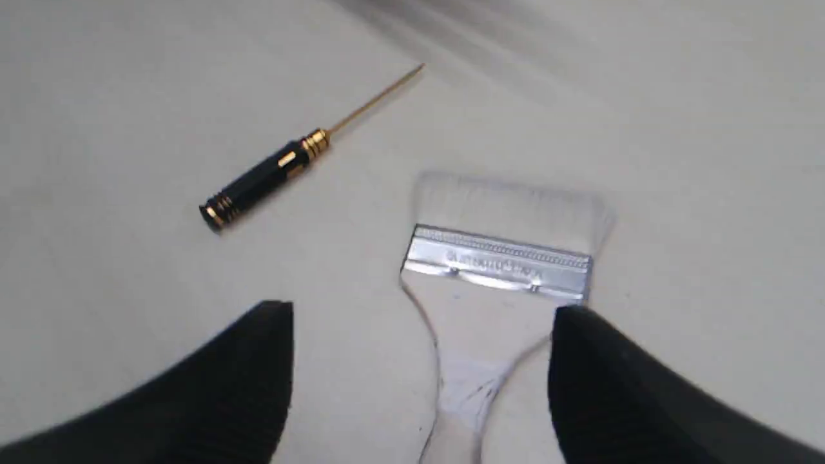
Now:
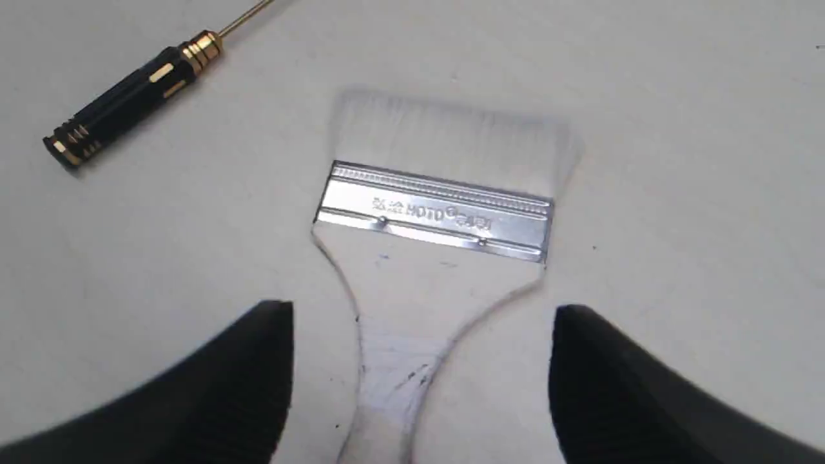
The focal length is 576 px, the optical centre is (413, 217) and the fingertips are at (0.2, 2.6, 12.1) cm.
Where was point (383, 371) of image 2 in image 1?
[457, 384]
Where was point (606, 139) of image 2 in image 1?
[635, 210]
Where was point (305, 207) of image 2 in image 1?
[394, 260]
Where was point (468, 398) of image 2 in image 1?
[525, 411]
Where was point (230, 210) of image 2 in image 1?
[335, 262]
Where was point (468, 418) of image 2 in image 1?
[526, 425]
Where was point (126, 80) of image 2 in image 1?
[261, 164]
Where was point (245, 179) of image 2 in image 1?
[347, 239]
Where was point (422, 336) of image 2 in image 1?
[487, 359]
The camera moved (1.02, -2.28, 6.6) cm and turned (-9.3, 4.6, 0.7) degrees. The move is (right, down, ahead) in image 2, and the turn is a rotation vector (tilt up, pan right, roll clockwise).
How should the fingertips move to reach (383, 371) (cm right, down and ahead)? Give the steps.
Same point in image 1: (457, 384)
Lens distortion: small
Without the rotation = (457, 384) rotated by (9.3, -4.6, -0.7) degrees = (411, 286)
Shift in y = 286 − 371 = -85 px
Pixels from centre = 286 − 217 = 69 px
Depth = (focal length × move down − pixels from centre × move ahead) / shift = (576 × (-2.28) − 69 × 6.6) / (-85) = (-1313.28 − 455.4) / (-85) = -1768.68 / (-85) = 20.8 cm
Right of the camera = (x − centre x) × depth / focal length = (383 − 413) × 20.8 / 576 = -1.1 cm
Down from the camera = (y − centre y) × depth / focal length = (371 − 217) × 20.8 / 576 = 5.6 cm
Offset = (right, down, depth) − fingertips = (-1.1, 5.6, 20.8) − (0.2, 2.6, 12.1) = (-1.3, 3.0, 8.7) cm
If I closed now, would that point be between the fingertips? no
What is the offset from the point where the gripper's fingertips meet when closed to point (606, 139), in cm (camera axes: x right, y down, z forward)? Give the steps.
Same point in image 1: (635, 210)
Lens distortion: small
Without the rotation = (635, 210) rotated by (9.3, -4.6, -0.7) degrees = (586, 114)
Shift in y = 114 − 139 = -25 px
Pixels from centre = 114 − 217 = -103 px
Depth = (focal length × move down − pixels from centre × move ahead) / shift = (576 × (-2.28) − (-103) × 6.6) / (-25) = (-1313.28 − (-679.8)) / (-25) = -633.48 / (-25) = 25.3 cm
Right of the camera = (x − centre x) × depth / focal length = (606 − 413) × 25.3 / 576 = 8.5 cm
Down from the camera = (y − centre y) × depth / focal length = (139 − 217) × 25.3 / 576 = -3.4 cm
Offset = (right, down, depth) − fingertips = (8.5, -3.4, 25.3) − (0.2, 2.6, 12.1) = (8.3, -6.0, 13.2) cm
If I closed now, would that point be between the fingertips? no
